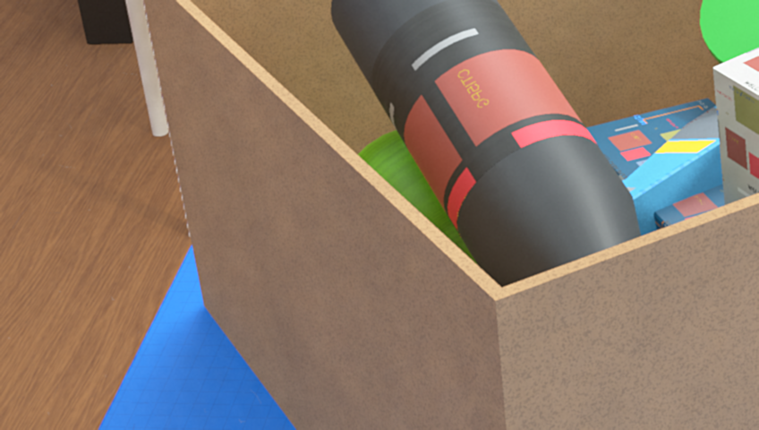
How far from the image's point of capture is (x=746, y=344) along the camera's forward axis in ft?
1.540

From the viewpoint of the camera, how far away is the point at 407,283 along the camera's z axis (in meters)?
0.478

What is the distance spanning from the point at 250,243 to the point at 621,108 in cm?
24.8

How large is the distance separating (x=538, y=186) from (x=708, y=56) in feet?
0.951

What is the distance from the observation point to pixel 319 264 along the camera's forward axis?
0.554m

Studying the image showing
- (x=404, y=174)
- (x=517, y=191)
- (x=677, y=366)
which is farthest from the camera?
(x=404, y=174)

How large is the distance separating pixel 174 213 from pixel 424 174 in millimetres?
2040

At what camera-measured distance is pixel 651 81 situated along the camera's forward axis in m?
0.801

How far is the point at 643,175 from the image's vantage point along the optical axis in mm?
656

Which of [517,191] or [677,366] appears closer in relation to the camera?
[677,366]

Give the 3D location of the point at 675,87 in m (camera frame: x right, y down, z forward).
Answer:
(0.149, -0.064, 0.809)

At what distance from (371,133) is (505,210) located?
0.639ft

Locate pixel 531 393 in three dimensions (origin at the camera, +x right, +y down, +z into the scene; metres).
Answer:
(0.042, 0.049, 0.440)

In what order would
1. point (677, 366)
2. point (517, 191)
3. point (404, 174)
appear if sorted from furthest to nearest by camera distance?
1. point (404, 174)
2. point (517, 191)
3. point (677, 366)

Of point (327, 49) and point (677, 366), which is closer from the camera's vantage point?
point (677, 366)

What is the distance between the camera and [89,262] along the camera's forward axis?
8.214ft

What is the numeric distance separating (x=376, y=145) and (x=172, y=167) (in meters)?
2.126

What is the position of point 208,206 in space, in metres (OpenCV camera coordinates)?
(-0.072, -0.004, 0.675)

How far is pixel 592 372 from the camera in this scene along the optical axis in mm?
446

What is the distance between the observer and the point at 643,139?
27.15 inches

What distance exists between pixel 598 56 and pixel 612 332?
356 mm

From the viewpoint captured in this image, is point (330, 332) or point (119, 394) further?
point (119, 394)

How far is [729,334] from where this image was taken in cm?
46.4
